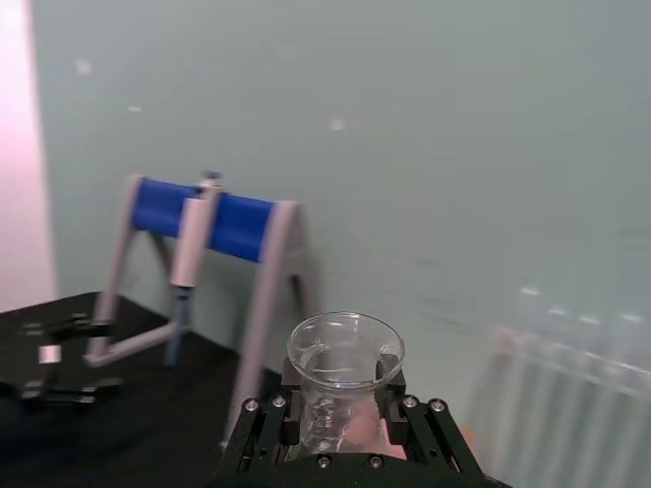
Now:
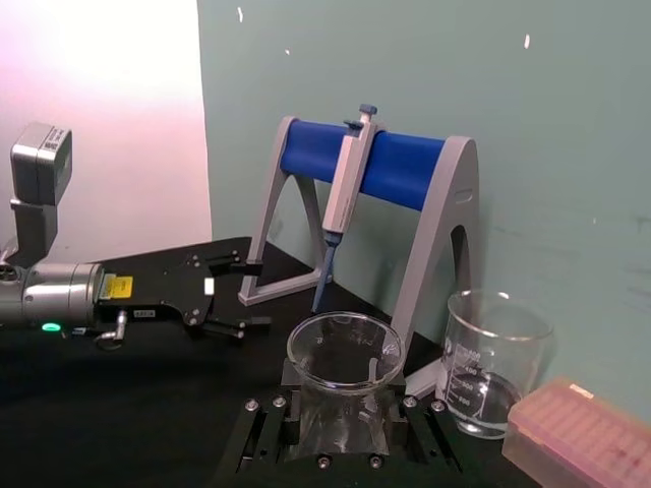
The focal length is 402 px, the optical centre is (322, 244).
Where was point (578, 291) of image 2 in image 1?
[391, 320]
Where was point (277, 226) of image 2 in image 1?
[131, 279]
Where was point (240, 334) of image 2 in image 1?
[89, 399]
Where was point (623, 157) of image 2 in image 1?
[408, 215]
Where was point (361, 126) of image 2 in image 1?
[203, 190]
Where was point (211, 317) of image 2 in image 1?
[50, 387]
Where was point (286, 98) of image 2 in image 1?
[136, 153]
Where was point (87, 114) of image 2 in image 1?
out of view
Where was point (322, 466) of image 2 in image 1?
on the gripper
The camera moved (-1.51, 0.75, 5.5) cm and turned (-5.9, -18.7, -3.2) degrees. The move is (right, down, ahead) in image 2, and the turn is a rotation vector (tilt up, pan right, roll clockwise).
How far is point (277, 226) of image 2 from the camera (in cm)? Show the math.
In image 1: (131, 279)
Lens distortion: small
Without the rotation = (131, 279) rotated by (5.9, 18.7, 3.2) degrees = (275, 230)
Disparity in y = 230 - 226 = 4 px, too small to triangulate
Depth by eye ~ 82.2 cm
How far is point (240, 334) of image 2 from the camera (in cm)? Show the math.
In image 1: (89, 399)
Lens distortion: small
Without the rotation = (89, 399) rotated by (5.9, 18.7, 3.2) degrees = (239, 330)
Disparity in y = 330 - 334 = -4 px, too small to triangulate
Depth by eye ~ 34.7 cm
